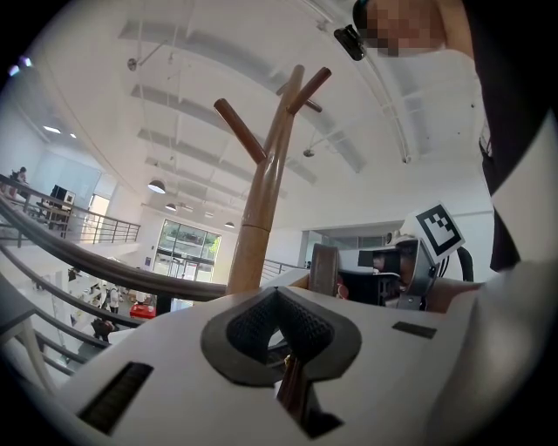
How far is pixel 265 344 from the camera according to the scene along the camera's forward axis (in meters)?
0.080

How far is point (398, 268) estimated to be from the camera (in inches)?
4.56

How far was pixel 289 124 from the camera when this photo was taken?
0.519 ft

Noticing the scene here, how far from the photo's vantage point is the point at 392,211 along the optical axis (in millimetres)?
2388

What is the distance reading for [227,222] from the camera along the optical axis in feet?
20.519

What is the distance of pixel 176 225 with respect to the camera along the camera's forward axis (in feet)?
17.516

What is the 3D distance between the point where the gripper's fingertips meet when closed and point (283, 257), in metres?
4.763

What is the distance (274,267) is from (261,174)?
5118 mm

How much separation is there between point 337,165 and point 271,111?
6.418 ft

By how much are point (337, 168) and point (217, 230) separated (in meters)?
5.766

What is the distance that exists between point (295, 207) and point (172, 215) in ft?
18.067

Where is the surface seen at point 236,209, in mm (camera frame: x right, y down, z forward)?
(-2002, -617, 6031)

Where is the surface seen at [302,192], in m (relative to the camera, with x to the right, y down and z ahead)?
(0.808, -1.035, 4.352)

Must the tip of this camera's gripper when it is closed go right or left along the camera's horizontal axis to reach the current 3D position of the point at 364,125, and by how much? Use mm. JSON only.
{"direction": "right", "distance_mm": 1518}

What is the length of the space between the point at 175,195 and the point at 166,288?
6.345 m

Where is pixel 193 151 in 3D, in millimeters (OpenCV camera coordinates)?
(-2535, -2113, 3201)

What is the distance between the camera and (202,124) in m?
2.416

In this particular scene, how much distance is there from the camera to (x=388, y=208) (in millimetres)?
2468

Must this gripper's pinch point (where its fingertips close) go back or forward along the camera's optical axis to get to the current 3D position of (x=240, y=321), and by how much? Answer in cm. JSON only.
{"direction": "back", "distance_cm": 4.9}

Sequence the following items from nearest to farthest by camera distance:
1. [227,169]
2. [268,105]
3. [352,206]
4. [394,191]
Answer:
1. [268,105]
2. [394,191]
3. [352,206]
4. [227,169]

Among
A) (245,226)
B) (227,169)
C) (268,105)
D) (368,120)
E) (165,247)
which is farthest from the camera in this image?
(165,247)

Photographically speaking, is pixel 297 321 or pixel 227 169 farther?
pixel 227 169

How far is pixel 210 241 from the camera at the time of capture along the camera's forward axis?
19.885 feet

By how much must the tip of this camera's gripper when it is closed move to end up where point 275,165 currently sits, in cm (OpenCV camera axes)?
(-1.3, -11.9, 3.3)

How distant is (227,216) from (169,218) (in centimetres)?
277.2

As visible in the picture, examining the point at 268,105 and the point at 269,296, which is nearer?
the point at 269,296

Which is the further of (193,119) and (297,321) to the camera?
(193,119)
